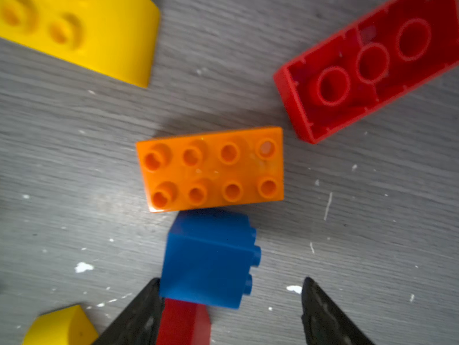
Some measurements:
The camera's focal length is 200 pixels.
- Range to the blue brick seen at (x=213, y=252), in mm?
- Around 80 mm.
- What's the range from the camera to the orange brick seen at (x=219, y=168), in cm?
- 8.3 cm, roughly.
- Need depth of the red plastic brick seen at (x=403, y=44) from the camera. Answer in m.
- Somewhere near 0.082 m.
